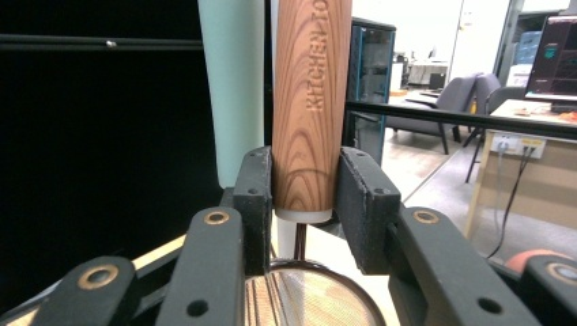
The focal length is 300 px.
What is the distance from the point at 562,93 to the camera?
130.3 centimetres

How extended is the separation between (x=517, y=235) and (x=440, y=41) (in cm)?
352.1

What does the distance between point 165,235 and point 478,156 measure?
2.67 meters

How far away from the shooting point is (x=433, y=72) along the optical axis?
4459mm

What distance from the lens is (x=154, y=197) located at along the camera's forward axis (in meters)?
1.22

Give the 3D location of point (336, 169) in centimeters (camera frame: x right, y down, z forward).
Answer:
(1.7, 0.2, 10.1)

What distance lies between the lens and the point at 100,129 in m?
1.01

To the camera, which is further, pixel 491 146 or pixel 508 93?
pixel 508 93

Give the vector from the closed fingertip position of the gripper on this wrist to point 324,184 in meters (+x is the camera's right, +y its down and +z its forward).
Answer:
(0.003, 0.000, -0.015)

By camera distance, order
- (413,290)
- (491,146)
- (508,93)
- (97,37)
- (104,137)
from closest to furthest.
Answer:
(413,290) < (97,37) < (104,137) < (491,146) < (508,93)

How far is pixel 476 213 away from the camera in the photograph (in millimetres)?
1517

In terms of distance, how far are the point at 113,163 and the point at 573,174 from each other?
1.74 metres

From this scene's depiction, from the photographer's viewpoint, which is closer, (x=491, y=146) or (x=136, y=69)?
(x=136, y=69)

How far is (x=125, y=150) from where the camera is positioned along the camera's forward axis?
42.87 inches

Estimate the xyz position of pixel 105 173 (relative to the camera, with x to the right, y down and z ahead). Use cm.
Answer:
(-65.4, 3.8, 105.5)

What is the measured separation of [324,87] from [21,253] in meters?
1.22

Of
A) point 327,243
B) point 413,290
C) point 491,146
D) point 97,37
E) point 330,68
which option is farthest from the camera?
point 491,146

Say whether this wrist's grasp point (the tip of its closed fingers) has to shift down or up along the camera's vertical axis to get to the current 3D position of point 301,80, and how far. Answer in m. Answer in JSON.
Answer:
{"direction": "up", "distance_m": 0.032}

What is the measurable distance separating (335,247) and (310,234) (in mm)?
62

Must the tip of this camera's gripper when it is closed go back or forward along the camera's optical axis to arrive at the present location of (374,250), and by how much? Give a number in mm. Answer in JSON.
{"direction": "back", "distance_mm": 34}

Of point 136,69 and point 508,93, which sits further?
point 508,93

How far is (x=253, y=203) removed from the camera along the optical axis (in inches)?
2.95

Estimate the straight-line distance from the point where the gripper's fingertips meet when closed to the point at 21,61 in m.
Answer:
1.06

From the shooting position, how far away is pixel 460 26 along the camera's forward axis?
406.0 cm

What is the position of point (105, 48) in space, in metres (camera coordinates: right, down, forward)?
(-0.574, -0.362, 0.925)

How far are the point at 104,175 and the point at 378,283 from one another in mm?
1006

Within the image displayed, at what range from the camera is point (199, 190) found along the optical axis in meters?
1.39
